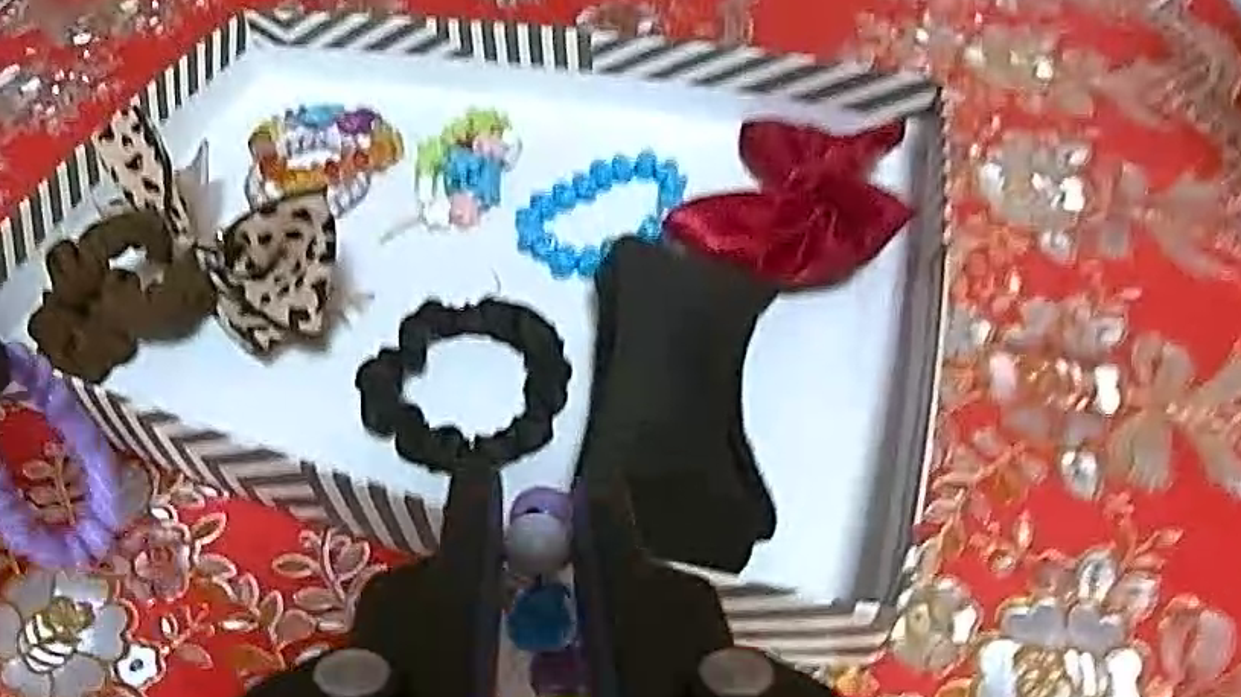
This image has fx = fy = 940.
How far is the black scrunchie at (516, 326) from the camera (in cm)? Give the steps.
Physical span ≈ 6.4 cm
Edges: (359, 399), (570, 367)
Span in the image = √((570 − 359)² + (399 − 367)²) = 213 px
Distance = focal length × physical span ÷ span in the image = 940 × 6.4 ÷ 213 = 28.2 cm
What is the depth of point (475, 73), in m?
0.411
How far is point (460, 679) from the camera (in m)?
0.079
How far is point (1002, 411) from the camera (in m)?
0.256
